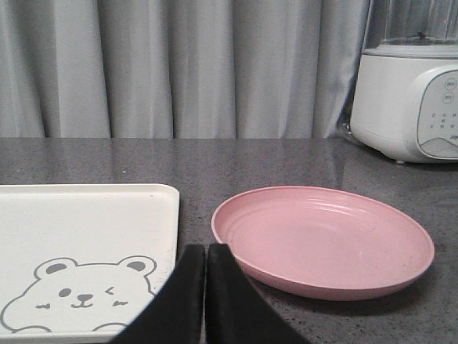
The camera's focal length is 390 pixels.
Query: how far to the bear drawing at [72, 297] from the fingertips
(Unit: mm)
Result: 223
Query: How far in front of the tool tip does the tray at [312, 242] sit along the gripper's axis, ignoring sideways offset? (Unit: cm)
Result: 23.1
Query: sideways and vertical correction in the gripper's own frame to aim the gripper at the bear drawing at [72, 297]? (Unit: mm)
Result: 104 to the left / 127 down
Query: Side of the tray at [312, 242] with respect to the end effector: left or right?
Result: right
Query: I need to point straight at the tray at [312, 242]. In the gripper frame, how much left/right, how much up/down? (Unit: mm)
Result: 105 to the right / 127 down
